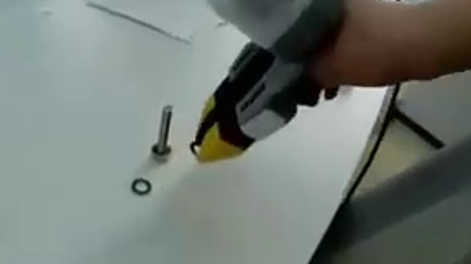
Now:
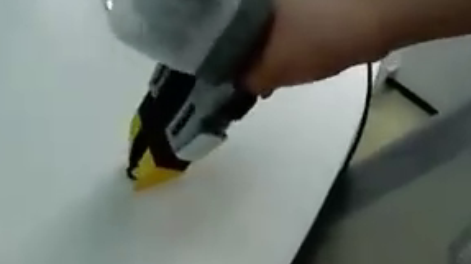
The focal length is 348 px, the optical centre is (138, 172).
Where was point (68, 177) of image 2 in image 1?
[76, 202]
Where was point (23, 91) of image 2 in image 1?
[35, 113]
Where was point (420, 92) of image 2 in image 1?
[426, 125]
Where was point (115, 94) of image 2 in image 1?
[125, 121]
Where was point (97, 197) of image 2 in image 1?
[105, 223]
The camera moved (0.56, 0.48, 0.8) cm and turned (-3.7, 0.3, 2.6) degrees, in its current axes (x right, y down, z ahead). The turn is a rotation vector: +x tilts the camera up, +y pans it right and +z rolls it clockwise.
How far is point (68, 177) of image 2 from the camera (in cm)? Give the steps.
Match in image 1: (76, 202)
Lens distortion: small
Without the rotation = (76, 202) rotated by (3.7, -0.3, -2.6) degrees = (75, 182)
Disparity in x = 75 - 68 = 7 px, too small to triangulate
Depth: about 29.6 cm
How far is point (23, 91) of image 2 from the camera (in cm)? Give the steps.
Match in image 1: (35, 113)
Lens distortion: too large to triangulate
Depth: about 37.0 cm
